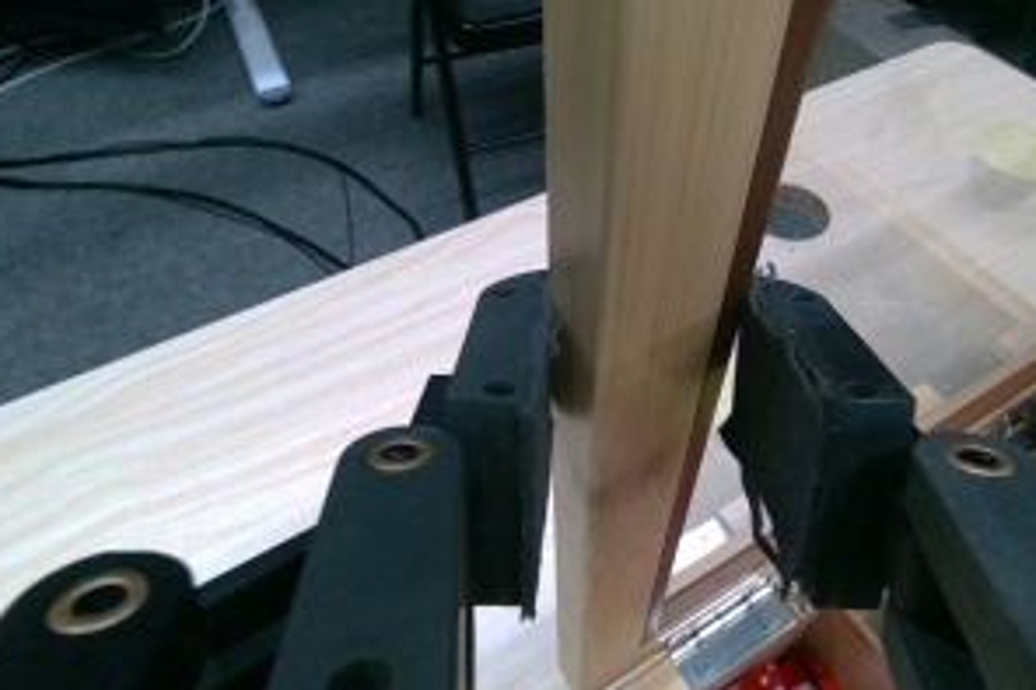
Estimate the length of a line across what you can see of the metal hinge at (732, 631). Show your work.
True size ~ 1.8 cm
Edges: (711, 603), (751, 656)
Apparent size = sqrt((751 - 711)**2 + (656 - 603)**2) = 66 px
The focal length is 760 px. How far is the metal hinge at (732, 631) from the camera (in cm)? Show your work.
Distance = focal length * true size / apparent size = 760 * 1.8 / 66 = 20.7 cm
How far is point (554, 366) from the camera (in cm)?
10.1
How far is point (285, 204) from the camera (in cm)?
136.9
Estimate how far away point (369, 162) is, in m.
1.45
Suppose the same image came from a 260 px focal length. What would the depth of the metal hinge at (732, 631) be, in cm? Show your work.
Distance = focal length * true size / apparent size = 260 * 1.8 / 66 = 7.1 cm
